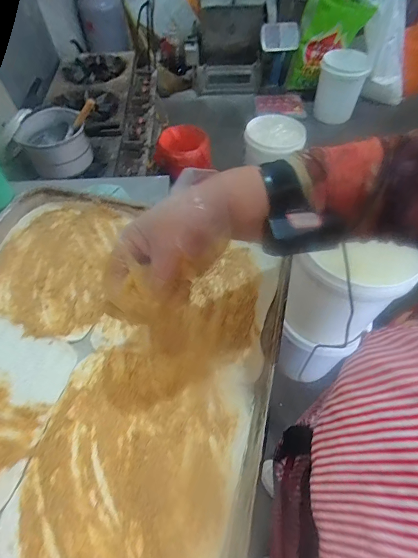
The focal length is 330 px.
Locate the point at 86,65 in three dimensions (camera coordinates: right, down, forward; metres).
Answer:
(-0.719, -1.253, 1.907)

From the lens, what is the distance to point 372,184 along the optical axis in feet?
0.972

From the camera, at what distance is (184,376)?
0.344 m

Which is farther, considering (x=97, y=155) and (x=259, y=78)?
(x=259, y=78)

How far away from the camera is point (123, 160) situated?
5.370ft

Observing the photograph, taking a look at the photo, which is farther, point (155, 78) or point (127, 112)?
point (155, 78)

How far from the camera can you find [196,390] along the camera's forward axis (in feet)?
1.102

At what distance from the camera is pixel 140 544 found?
26.9 cm

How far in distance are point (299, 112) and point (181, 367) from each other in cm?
253.2

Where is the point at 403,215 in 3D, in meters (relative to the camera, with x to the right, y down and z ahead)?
(0.166, -0.054, 0.278)

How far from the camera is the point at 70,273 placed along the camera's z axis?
0.421 m

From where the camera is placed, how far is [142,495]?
0.287 metres

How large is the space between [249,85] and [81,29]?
4.037 feet

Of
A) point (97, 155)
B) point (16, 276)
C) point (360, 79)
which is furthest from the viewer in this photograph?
point (360, 79)

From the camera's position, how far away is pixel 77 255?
43.5cm

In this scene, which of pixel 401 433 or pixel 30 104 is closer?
pixel 401 433

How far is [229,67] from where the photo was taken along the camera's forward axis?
2.307 m

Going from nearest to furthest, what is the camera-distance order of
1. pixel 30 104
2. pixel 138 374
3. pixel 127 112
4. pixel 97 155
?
1. pixel 138 374
2. pixel 30 104
3. pixel 97 155
4. pixel 127 112

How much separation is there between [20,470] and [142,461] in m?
0.110

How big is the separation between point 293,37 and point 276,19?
0.647 ft

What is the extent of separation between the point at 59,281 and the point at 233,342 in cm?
23.3

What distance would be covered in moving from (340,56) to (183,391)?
2564 mm

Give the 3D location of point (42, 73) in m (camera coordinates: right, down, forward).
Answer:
(-0.901, -1.111, 1.758)
